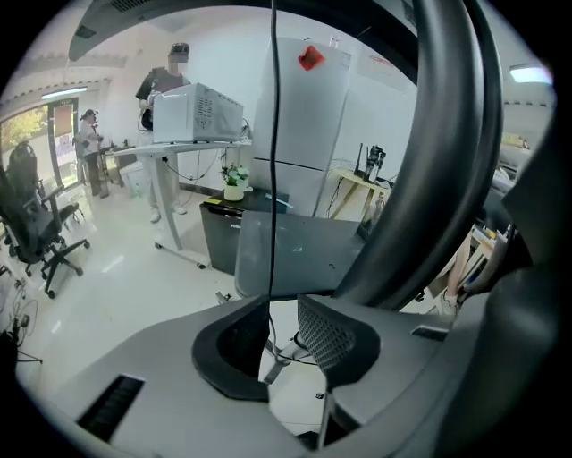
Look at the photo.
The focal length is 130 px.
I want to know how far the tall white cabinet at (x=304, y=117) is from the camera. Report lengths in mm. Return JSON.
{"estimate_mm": 694}

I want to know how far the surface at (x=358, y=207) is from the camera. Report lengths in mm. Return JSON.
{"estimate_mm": 1096}

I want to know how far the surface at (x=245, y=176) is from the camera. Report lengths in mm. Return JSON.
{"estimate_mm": 680}

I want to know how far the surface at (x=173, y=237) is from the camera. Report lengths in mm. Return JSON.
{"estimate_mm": 804}

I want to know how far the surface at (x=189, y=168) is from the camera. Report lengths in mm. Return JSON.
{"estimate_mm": 1702}

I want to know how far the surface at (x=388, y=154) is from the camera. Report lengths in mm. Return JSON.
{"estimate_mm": 959}

